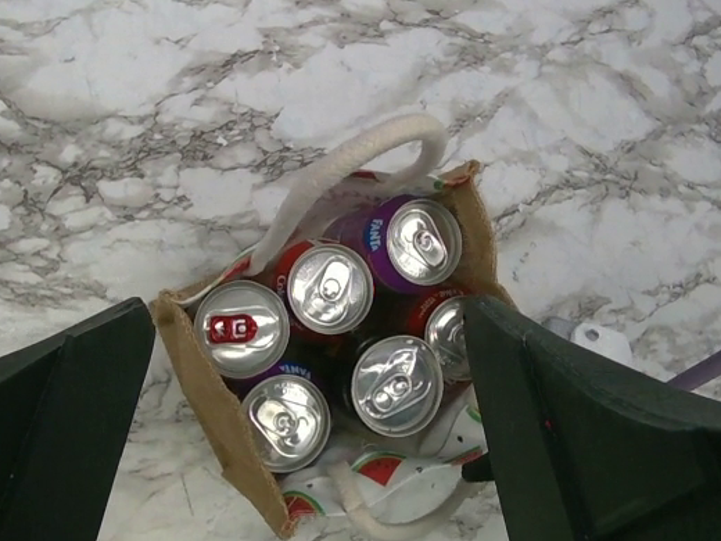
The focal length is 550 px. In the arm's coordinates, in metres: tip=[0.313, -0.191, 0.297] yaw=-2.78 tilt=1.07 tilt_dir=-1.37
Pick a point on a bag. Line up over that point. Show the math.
Bag: pixel (358, 472)
Going straight down, the gripper lands at: (236, 319)
Error right in the picture ≈ 0.069 m
Error up in the picture ≈ -0.083 m
Picture right, in the arm's axes = (cos(yaw), sin(yaw)) = (cos(-2.78), sin(-2.78)) = (-0.935, -0.354)
Picture up, in the arm's axes = (-sin(yaw), cos(yaw)) = (0.354, -0.935)
Move = error right * picture right + error up * picture up = 0.069 * (-0.935, -0.354) + (-0.083) * (0.354, -0.935) = (-0.094, 0.053) m
Goal = tip + move = (0.313, -0.191) + (-0.094, 0.053) = (0.219, -0.138) m
Distance to move = sqrt((-0.094)^2 + 0.053^2) = 0.108 m
Lined up to begin with (within 0.02 m)? 0.108 >= 0.02, so no
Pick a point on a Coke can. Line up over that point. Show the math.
Coke can: pixel (323, 282)
Going straight down, the gripper lands at: (236, 319)
Error right in the picture ≈ 0.053 m
Error up in the picture ≈ 0.023 m
Picture right, in the arm's axes = (cos(yaw), sin(yaw)) = (cos(-2.78), sin(-2.78)) = (-0.935, -0.354)
Picture up, in the arm's axes = (-sin(yaw), cos(yaw)) = (0.354, -0.935)
Move = error right * picture right + error up * picture up = 0.053 * (-0.935, -0.354) + 0.023 * (0.354, -0.935) = (-0.041, -0.040) m
Goal = tip + move = (0.313, -0.191) + (-0.041, -0.040) = (0.272, -0.231) m
Distance to move = sqrt((-0.041)^2 + (-0.040)^2) = 0.057 m
Lined up to begin with (within 0.02 m)? 0.057 >= 0.02, so no
